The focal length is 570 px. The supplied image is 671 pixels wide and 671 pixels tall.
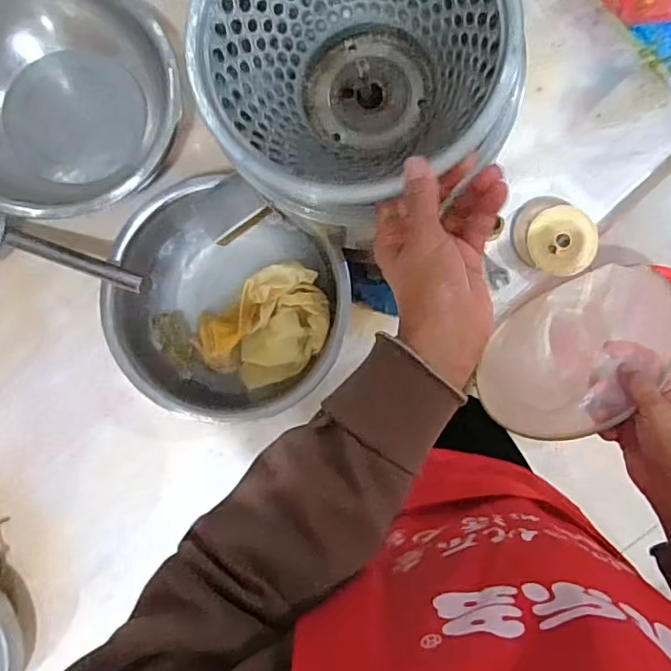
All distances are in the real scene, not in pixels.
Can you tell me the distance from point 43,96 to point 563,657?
881 mm

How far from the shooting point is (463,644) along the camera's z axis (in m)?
0.256

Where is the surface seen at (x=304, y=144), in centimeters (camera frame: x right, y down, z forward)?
(-2.3, -15.3, 45.9)

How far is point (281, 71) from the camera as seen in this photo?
46.2 centimetres

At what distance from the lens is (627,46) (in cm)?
79.2

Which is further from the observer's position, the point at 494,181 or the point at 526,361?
the point at 526,361

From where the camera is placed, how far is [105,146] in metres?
0.833

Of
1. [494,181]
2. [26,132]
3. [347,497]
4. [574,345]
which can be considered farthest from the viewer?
[26,132]

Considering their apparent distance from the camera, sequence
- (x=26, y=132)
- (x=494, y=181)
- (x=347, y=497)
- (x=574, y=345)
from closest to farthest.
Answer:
(x=347, y=497) < (x=494, y=181) < (x=574, y=345) < (x=26, y=132)

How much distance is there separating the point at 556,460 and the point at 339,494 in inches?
44.33

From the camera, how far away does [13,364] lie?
90.5 centimetres

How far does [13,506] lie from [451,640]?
0.831 m

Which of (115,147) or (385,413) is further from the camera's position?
(115,147)

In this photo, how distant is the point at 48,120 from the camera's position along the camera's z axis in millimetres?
820

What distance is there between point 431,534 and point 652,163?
0.680 metres

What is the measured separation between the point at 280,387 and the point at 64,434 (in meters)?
0.327

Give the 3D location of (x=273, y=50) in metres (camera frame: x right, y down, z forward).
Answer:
(-0.047, -0.225, 0.455)

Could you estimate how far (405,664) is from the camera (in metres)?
0.250

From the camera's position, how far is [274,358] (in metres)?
0.832

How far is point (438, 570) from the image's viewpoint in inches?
13.43

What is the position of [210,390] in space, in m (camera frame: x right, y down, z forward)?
(-0.174, 0.078, 0.848)

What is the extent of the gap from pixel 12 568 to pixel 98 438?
0.707 ft
